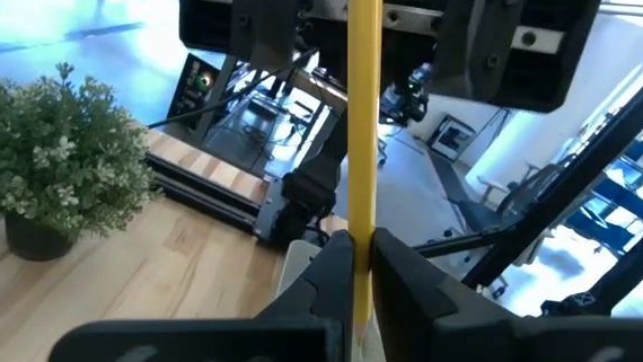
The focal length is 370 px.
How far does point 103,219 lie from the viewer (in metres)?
0.384

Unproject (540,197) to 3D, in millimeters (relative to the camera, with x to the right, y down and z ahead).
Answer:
(371, 29, 609)

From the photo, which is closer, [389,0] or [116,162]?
[389,0]

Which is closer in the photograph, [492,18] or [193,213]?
[492,18]

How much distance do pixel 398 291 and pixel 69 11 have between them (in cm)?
440.5

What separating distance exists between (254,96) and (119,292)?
112.00 inches

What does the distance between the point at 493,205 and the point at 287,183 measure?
10.322ft

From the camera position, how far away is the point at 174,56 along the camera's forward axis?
3728 millimetres

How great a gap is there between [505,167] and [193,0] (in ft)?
14.821

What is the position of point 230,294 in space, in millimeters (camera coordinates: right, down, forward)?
(-131, 165, 529)

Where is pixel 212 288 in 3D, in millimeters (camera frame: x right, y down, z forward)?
(-156, 154, 524)

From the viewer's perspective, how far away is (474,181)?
13.823ft

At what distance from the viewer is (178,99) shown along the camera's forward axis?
2.489m

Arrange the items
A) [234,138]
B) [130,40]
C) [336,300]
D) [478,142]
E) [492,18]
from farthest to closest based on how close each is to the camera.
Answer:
[478,142] > [130,40] > [234,138] > [492,18] > [336,300]

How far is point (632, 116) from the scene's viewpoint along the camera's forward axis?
52.4 centimetres

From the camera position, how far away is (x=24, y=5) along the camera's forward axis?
3115 millimetres

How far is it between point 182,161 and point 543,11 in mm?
690

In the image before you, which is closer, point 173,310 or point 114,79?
point 173,310

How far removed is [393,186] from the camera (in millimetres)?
3507

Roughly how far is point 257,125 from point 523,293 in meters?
2.362

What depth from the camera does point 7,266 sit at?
0.413 metres

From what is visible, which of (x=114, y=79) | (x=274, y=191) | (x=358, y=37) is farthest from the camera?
(x=114, y=79)

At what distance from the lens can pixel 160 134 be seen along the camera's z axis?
0.779m
